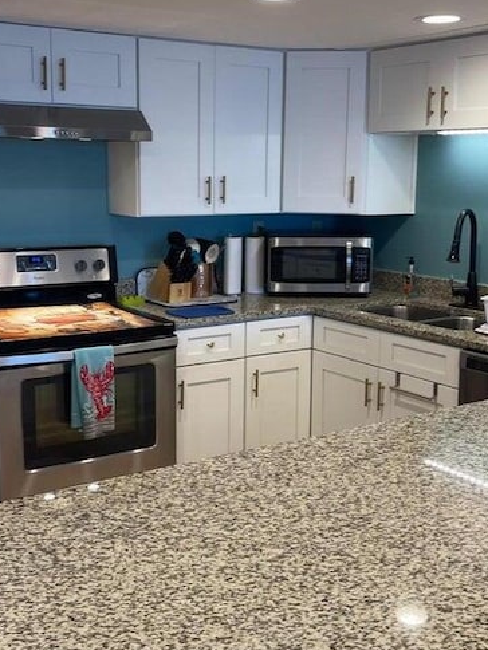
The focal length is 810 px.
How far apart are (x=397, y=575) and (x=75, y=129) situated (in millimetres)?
2580

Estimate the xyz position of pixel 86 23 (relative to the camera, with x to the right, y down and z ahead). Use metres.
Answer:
(-0.64, -1.22, 3.29)

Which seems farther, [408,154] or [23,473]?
[408,154]

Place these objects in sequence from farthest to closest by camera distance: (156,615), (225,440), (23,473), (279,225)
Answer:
(279,225), (225,440), (23,473), (156,615)

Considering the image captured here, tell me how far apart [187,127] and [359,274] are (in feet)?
3.71

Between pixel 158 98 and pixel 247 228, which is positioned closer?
pixel 158 98

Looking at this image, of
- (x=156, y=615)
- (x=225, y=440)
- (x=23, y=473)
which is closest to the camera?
(x=156, y=615)

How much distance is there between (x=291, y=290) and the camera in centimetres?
414

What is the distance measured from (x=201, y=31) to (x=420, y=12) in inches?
38.0

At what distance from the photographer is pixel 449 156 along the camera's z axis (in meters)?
3.95

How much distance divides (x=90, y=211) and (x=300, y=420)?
1.43 metres

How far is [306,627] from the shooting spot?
3.64 ft

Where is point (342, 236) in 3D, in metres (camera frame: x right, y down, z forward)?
(0.50, -0.45, 4.08)

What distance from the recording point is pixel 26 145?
12.1ft

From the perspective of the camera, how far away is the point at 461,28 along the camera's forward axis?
327 centimetres

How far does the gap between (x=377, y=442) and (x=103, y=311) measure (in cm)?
210

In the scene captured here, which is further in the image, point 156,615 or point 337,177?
point 337,177

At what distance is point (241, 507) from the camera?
1526 millimetres

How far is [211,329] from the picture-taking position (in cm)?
360

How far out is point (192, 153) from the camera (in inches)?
149

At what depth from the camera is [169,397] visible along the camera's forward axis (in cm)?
349

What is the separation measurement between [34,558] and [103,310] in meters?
2.51

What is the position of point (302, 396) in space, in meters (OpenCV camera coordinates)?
(0.28, 0.34, 3.95)
